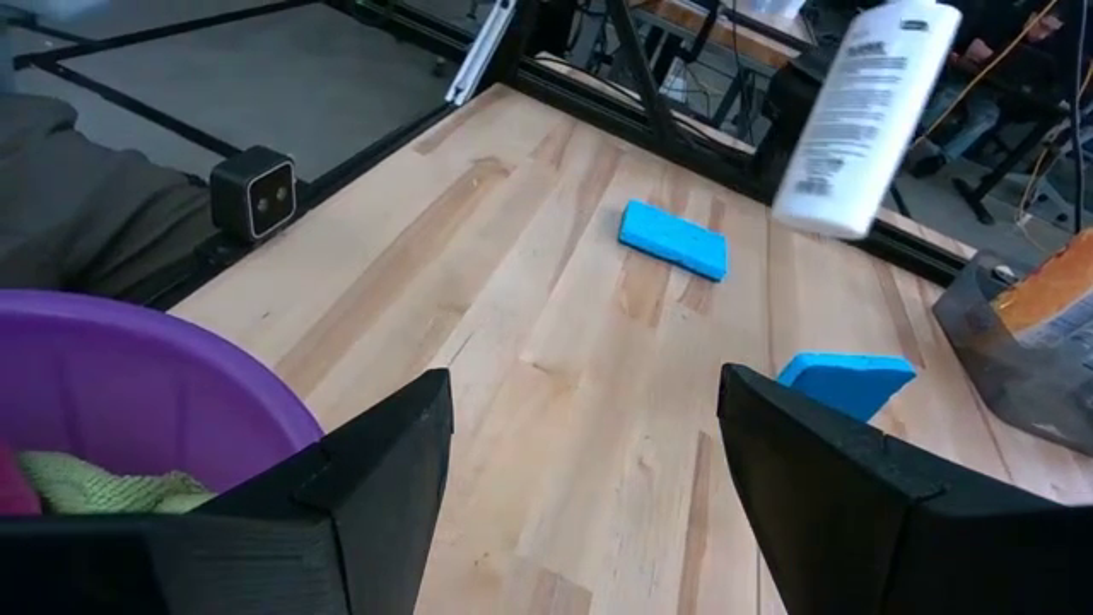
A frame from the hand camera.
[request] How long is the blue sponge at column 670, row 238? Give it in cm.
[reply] Best guess, 10.6 centimetres.
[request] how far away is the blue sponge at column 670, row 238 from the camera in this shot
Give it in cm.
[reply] I'd estimate 51.7 centimetres.
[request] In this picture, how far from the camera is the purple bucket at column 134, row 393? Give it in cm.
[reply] It's about 15.5 centimetres away.
